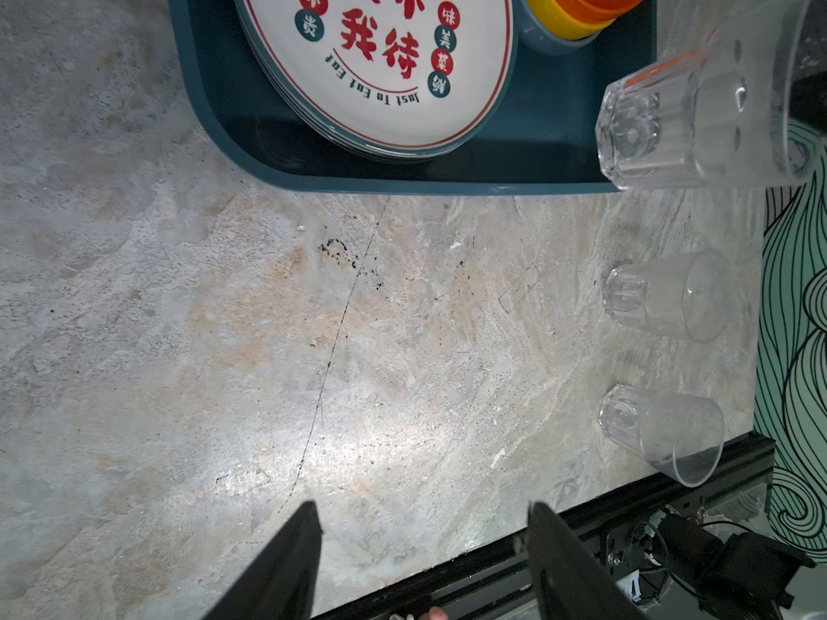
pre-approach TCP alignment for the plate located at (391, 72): left by 0.019 m / up by 0.124 m
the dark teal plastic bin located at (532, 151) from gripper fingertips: 0.332 m
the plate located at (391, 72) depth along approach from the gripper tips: 0.236 m
